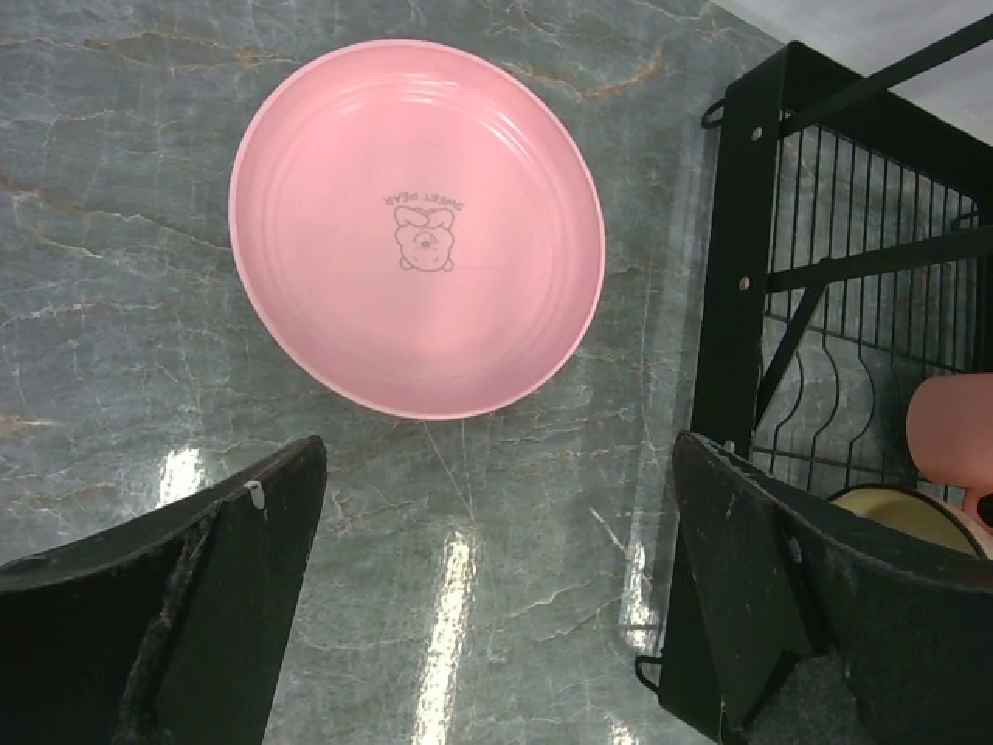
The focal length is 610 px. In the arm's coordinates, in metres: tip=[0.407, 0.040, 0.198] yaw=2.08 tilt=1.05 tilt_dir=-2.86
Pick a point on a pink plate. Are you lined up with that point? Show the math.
Pink plate: pixel (415, 218)
Where the gripper would land if lowered vertically: (373, 453)
Error right in the image ≈ 0.017 m
Error up in the image ≈ 0.128 m
Image right, in the arm's axes = (cos(yaw), sin(yaw)) = (cos(2.08), sin(2.08)) = (-0.487, 0.873)
Image up, in the arm's axes = (-sin(yaw), cos(yaw)) = (-0.873, -0.487)
Move = error right × image right + error up × image up = 0.017 × (-0.487, 0.873) + 0.128 × (-0.873, -0.487) = (-0.120, -0.047) m
New position = tip + move = (0.407, 0.040) + (-0.120, -0.047) = (0.287, -0.007) m
Length of the move = √((-0.120)² + (-0.047)²) = 0.129 m
Lined up (within 0.02 m)? 0.129 ≥ 0.02, so no
